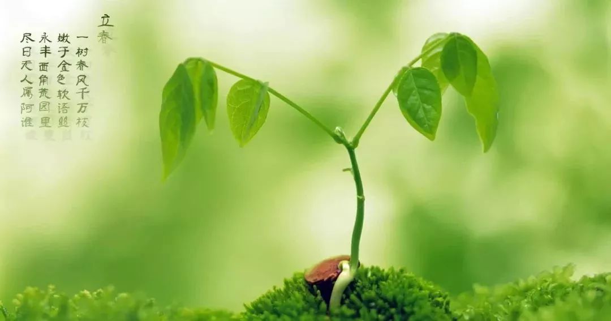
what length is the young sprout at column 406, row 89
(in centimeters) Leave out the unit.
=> 8.5
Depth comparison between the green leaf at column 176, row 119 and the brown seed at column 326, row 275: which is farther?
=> brown seed
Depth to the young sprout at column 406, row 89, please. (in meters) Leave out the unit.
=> 0.222
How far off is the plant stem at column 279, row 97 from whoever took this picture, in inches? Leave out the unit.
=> 9.3
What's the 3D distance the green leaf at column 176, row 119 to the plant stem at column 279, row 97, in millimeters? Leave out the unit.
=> 35
